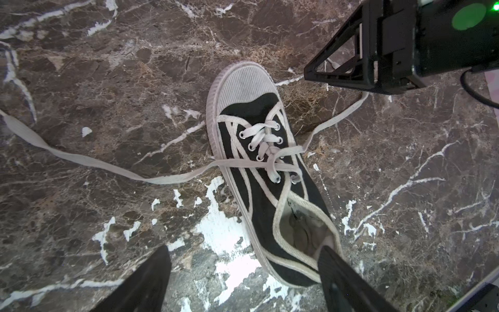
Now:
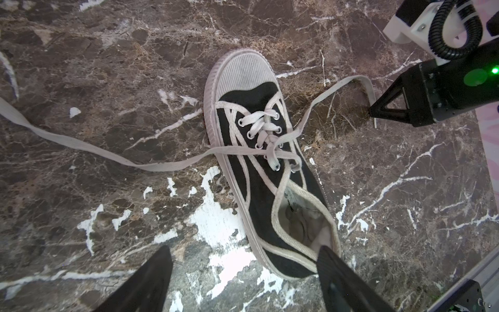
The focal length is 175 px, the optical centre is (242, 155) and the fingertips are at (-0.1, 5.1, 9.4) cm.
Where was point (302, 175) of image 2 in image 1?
[303, 185]
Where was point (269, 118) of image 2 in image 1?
[269, 130]
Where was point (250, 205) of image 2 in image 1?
[253, 216]
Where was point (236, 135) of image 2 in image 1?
[237, 148]
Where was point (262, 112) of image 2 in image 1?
[262, 124]
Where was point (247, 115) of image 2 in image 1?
[248, 127]
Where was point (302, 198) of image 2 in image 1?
[304, 208]
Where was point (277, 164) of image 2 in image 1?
[278, 176]
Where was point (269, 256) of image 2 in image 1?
[273, 265]
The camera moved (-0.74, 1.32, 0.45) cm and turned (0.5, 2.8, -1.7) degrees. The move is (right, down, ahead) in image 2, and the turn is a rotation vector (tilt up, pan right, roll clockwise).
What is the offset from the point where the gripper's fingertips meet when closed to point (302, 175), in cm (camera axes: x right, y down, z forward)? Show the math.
Match in image 1: (303, 185)
Lens distortion: small
Without the rotation = (303, 185) rotated by (-0.5, -2.8, 1.7) degrees = (293, 188)
Disparity in y = 188 - 175 = 13 px
Pixels from centre = 188 - 155 = 33 px
Depth = (focal length · move down - pixels from centre · move ahead) / disparity = (175 · 1.32 - 33 · 0.45) / 13 = (231 - 14.85) / 13 = 216.15 / 13 = 16.6 cm
Right of the camera = (x - centre x) · depth / focal length = (302 - 242) · 16.6 / 175 = 5.7 cm
Down from the camera = (y - centre y) · depth / focal length = (175 - 155) · 16.6 / 175 = 1.9 cm
Offset = (right, down, depth) - fingertips = (5.7, 1.9, 16.6) - (-0.1, 5.1, 9.4) = (5.8, -3.2, 7.2) cm
Between the fingers? no
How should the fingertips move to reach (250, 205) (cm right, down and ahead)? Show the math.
Match in image 1: (253, 216)
Lens distortion: small, but non-square pixels can throw off triangulation
Estimated depth ≈ 17.3 cm
Right of the camera ≈ 0.8 cm
Down from the camera ≈ 4.6 cm
Offset = (right, down, depth) - fingertips = (0.8, 4.6, 17.3) - (-0.1, 5.1, 9.4) = (0.9, -0.5, 7.9) cm
Between the fingers? no
